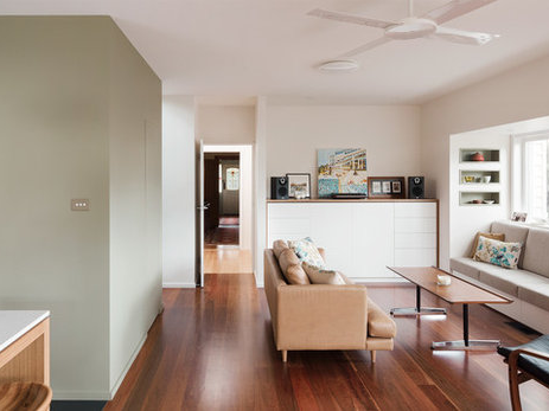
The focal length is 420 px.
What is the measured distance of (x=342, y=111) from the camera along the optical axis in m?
6.31

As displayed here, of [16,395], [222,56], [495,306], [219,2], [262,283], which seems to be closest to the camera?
[16,395]

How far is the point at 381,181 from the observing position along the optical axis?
252 inches

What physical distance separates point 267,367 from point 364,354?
0.86m

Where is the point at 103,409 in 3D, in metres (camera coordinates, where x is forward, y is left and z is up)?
(2.60, 1.07, -1.28)

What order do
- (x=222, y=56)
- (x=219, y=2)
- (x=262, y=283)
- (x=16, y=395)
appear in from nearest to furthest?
(x=16, y=395) < (x=219, y=2) < (x=222, y=56) < (x=262, y=283)

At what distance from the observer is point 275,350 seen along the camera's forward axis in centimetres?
359

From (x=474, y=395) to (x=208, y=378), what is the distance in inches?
72.1

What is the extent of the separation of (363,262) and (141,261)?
3391 millimetres

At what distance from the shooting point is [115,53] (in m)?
2.84

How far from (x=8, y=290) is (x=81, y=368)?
701 mm

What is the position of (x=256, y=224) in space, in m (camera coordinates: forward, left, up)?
(5.89, 0.25, -0.27)

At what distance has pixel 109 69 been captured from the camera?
2.71 meters

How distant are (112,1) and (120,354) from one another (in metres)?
2.35

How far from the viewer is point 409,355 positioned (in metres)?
3.50

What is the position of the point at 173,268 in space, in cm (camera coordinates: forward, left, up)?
(563, 136, -85)

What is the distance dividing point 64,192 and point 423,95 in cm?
465

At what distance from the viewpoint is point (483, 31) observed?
3175 millimetres

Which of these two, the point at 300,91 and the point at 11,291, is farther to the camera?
the point at 300,91

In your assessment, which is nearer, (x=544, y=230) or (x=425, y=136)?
(x=544, y=230)

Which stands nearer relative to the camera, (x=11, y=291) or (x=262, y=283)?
(x=11, y=291)

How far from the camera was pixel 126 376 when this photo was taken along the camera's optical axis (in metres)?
3.06

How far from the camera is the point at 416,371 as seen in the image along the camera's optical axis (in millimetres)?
3208
